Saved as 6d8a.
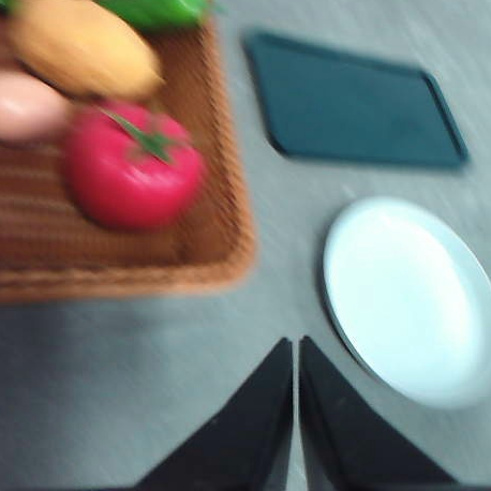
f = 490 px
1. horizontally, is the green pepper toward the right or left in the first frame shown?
Left
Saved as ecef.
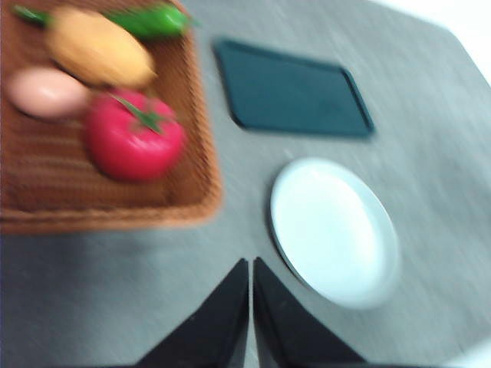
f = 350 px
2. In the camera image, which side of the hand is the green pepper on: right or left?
Left
